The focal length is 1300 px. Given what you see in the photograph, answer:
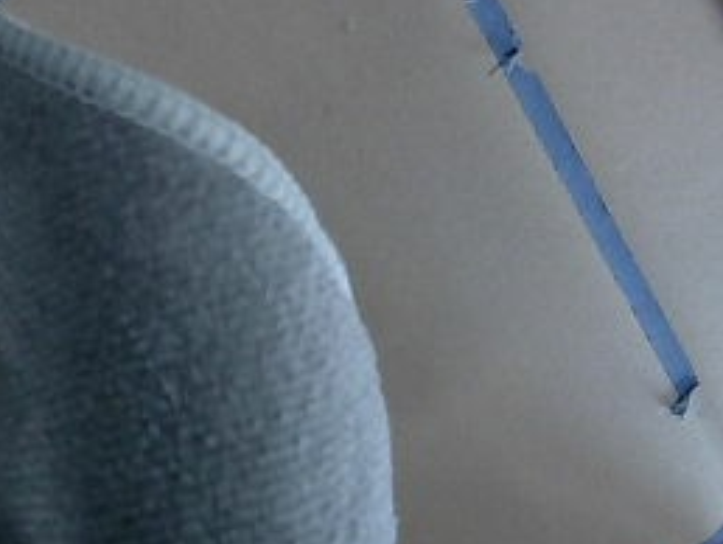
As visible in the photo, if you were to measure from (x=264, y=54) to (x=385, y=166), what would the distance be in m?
0.062

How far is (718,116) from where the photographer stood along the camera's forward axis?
1.613ft

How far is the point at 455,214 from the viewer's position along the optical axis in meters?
0.461

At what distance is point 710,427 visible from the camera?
56.7cm

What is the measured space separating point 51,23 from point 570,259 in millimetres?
218

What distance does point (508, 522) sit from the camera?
54.2 centimetres

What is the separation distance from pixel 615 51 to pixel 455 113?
0.062m

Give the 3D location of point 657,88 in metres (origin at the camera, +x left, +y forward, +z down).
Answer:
(-0.102, 0.473, -0.065)

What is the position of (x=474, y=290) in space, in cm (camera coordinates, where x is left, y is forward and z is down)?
(-4.0, 48.0, 0.6)

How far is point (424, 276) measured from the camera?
1.533 ft

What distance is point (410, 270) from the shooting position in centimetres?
46.3

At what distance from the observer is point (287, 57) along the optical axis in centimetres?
40.4

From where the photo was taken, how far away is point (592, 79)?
46.0cm

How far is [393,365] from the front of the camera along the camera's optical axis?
0.480 meters

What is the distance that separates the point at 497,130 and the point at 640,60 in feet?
0.188

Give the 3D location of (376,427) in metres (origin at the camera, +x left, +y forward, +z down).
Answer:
(-0.002, 0.180, 0.021)
